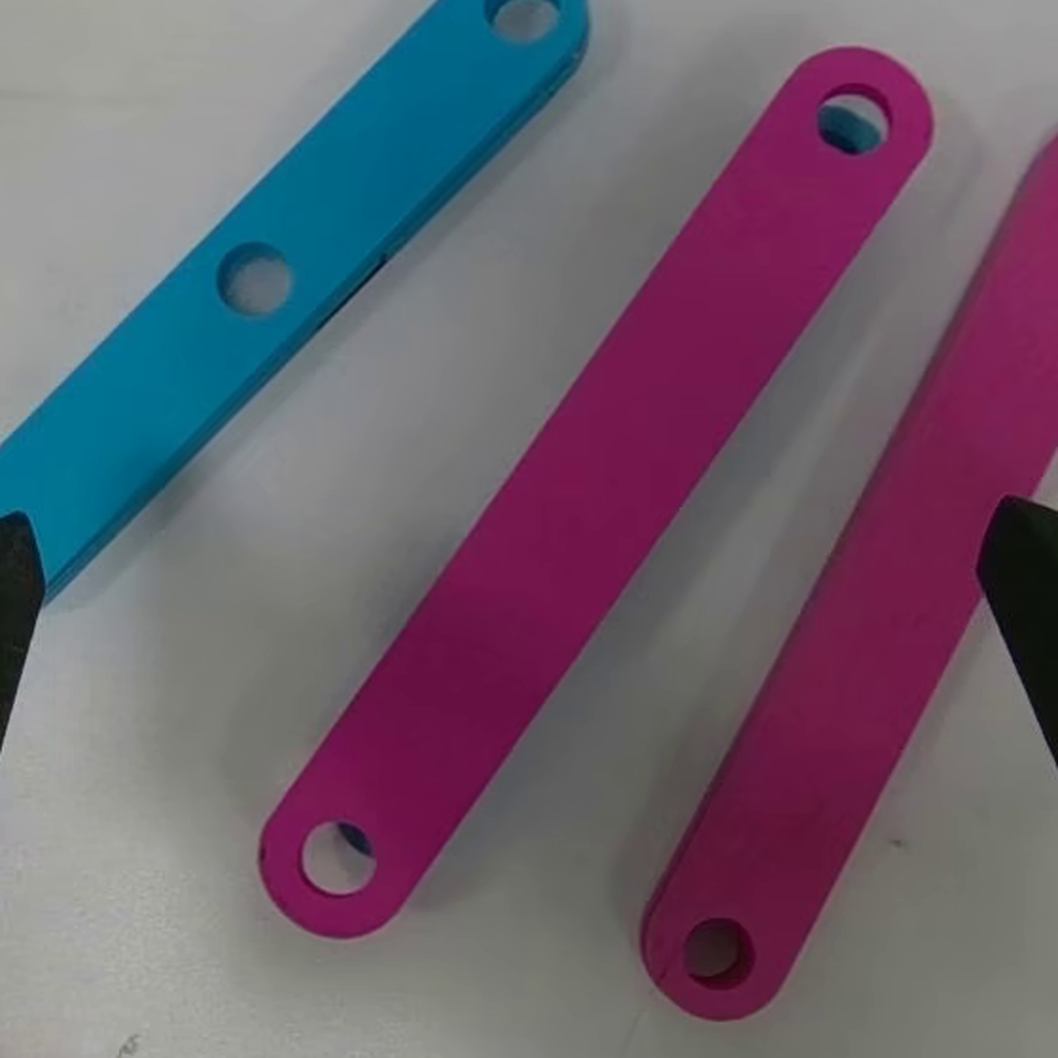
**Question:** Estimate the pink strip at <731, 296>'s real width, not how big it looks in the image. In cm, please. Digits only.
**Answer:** 1.9

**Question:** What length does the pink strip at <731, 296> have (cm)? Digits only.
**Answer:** 13.1

